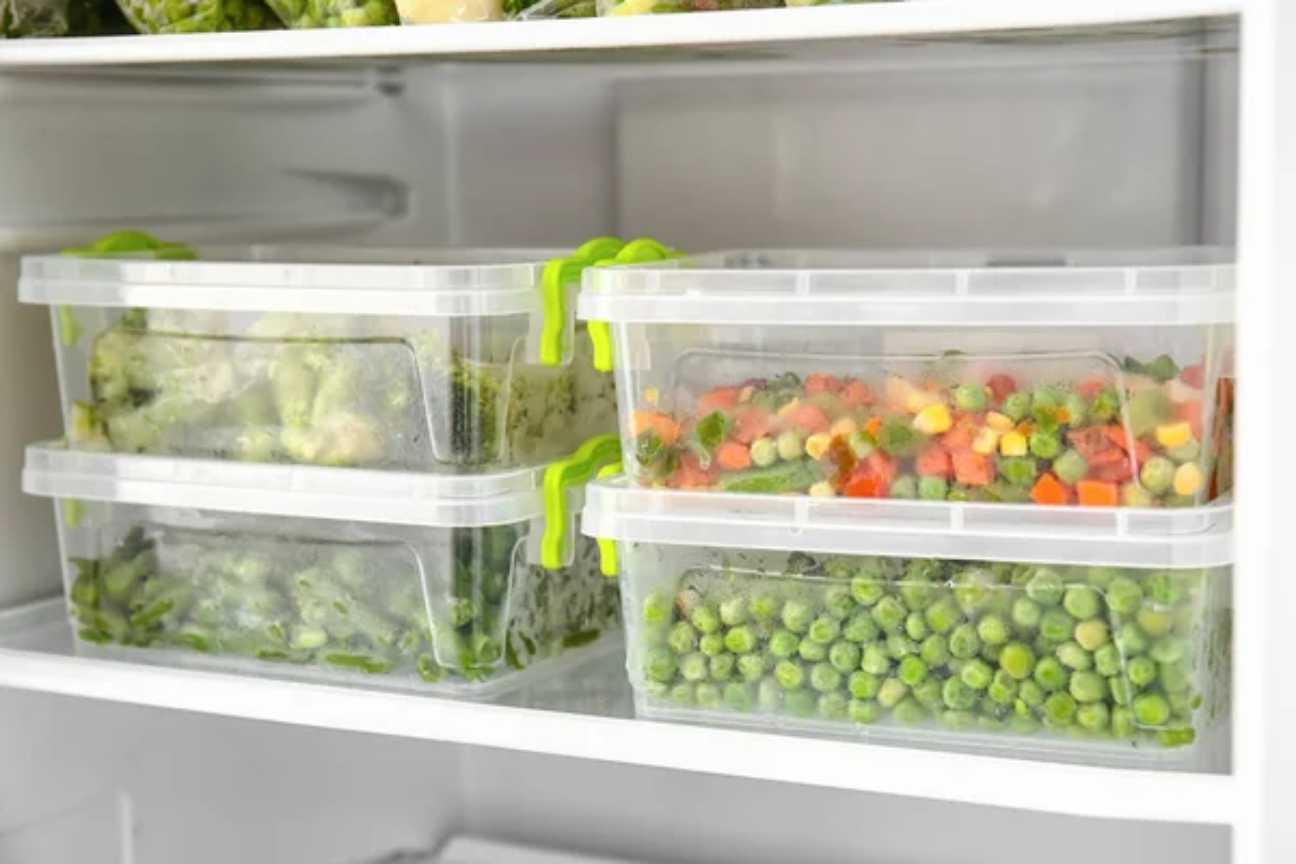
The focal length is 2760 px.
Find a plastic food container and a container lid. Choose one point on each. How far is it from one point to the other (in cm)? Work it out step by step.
Plastic food container: at (923, 374), depth ≈ 78.0 cm
Container lid: at (914, 288), depth ≈ 77.4 cm
Gap in the image plane ≈ 2.4 cm
Depth gap = 78.0 - 77.4 = 0.6 cm
Distance = √(gap in the image plane² + depth gap²) = √(2.4² + 0.6²) = 2.5 cm
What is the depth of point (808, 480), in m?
0.79
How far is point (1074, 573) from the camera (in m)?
0.76
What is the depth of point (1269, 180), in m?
0.71
